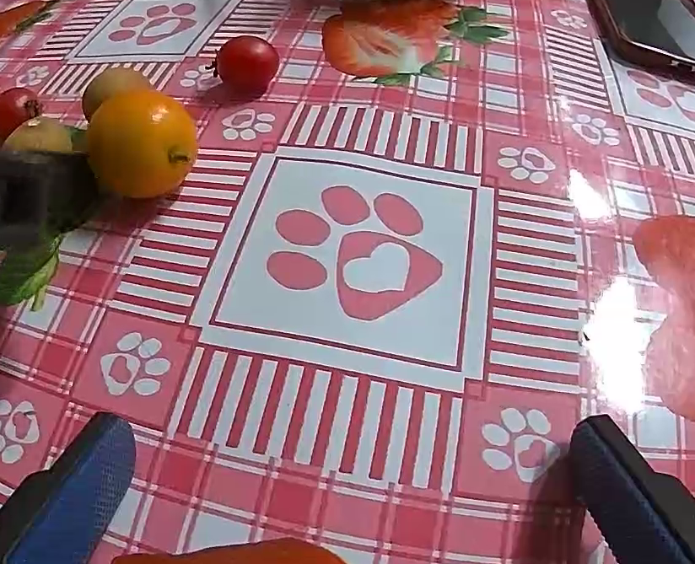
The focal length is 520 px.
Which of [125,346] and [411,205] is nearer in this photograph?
[125,346]

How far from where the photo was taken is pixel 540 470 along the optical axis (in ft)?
0.349

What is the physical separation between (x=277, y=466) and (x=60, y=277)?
0.086 meters

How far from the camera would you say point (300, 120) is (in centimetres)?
17.2

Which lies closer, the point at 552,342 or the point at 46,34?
the point at 552,342

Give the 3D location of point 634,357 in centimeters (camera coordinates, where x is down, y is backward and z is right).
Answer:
(2.0, -12.1, 7.5)

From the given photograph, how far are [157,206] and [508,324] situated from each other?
0.107 metres

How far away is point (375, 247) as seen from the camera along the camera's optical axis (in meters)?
0.141

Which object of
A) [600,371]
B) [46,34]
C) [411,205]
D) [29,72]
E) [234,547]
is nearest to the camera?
[234,547]

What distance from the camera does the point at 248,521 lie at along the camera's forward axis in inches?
3.98

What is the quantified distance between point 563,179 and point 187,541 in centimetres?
14.9

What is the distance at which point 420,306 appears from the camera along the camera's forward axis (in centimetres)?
13.1

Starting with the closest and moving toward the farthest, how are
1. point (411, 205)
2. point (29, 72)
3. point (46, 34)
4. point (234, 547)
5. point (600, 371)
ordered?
point (234, 547), point (600, 371), point (411, 205), point (29, 72), point (46, 34)

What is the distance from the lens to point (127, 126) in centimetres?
13.3

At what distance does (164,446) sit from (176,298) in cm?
4.0

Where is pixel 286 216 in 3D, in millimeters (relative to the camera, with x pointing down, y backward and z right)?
(-19, -148, -18)

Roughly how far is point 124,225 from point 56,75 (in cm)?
11.7

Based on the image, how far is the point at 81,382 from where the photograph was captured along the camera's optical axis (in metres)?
0.119

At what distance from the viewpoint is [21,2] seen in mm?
262

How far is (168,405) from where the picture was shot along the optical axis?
0.116 m

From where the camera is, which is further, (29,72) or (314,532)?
(29,72)

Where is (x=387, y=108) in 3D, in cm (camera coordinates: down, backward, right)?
(-6.1, -17.5, 1.4)
